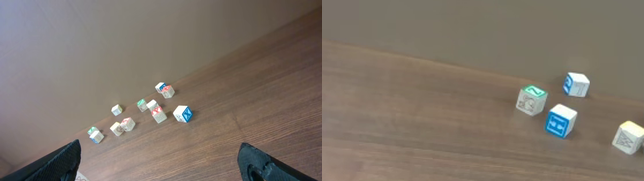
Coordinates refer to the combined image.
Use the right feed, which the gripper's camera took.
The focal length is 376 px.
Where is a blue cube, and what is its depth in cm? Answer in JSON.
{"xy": [561, 121], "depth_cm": 49.0}
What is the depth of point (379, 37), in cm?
59.8
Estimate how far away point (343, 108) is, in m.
0.44
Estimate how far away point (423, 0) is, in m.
0.57
